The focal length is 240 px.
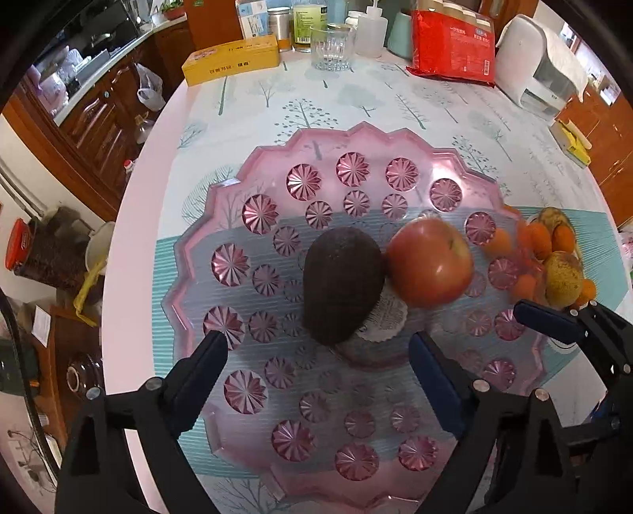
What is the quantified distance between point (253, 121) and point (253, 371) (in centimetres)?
29.4

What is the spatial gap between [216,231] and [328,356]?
122 millimetres

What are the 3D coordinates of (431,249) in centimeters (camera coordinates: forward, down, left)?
(14.3, -1.2, -7.4)

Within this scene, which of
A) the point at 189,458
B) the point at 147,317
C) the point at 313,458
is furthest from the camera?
the point at 147,317

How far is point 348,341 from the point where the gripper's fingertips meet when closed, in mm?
61

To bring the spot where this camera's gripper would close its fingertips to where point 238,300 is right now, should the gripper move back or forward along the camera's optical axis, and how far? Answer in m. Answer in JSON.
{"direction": "forward", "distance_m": 0.028}

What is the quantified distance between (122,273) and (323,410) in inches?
9.32

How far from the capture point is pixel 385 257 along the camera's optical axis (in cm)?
17.4

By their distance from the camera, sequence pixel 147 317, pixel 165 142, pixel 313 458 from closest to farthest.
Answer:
pixel 313 458 → pixel 147 317 → pixel 165 142

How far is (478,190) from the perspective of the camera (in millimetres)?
167

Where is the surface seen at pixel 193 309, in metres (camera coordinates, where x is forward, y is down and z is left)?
(0.135, 0.025, 0.075)

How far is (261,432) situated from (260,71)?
0.510 metres

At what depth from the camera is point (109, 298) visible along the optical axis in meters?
0.191

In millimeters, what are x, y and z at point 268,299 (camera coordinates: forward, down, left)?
(173, 23, 34)

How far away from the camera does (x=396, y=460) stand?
116 mm

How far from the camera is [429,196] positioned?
7.49 inches

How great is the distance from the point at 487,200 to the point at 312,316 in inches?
6.83

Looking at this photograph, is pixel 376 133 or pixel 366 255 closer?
pixel 366 255

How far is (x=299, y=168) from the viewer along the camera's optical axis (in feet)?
0.584

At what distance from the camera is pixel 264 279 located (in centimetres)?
17.5

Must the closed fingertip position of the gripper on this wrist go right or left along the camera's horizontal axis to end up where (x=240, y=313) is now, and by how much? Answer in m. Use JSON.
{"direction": "left", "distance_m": 0.050}

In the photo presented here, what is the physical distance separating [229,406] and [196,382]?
0.059 metres

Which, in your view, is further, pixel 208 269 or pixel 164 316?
pixel 164 316

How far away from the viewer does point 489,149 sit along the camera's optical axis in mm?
277

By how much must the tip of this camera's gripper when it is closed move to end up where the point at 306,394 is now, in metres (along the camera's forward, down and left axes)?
(0.022, 0.052, 0.006)

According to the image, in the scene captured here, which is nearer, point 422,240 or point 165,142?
point 422,240

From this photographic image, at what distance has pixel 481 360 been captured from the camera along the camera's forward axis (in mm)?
149
